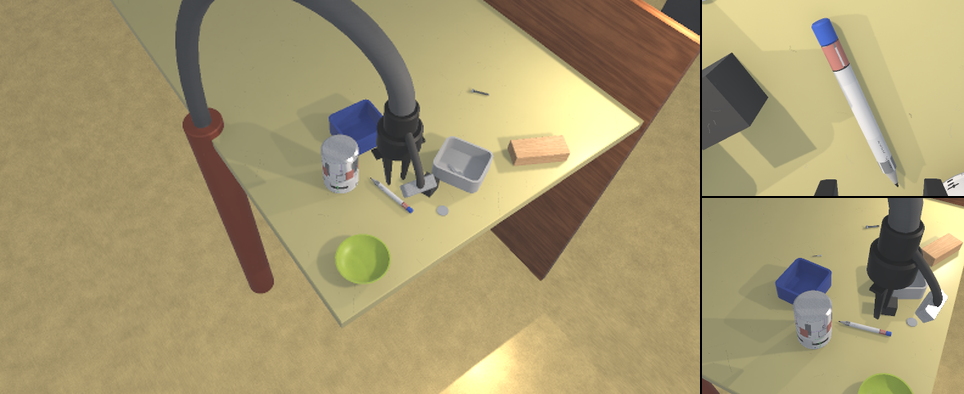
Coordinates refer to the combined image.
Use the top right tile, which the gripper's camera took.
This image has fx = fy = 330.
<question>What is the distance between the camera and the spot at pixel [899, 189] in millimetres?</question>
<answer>about 223 mm</answer>
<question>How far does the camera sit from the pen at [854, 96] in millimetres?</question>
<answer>about 181 mm</answer>
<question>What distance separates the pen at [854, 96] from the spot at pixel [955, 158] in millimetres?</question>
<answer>about 82 mm</answer>
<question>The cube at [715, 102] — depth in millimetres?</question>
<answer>about 168 mm</answer>
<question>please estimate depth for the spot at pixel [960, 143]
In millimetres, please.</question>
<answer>about 199 mm</answer>
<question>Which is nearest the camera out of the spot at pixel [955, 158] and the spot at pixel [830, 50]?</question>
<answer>the spot at pixel [830, 50]</answer>
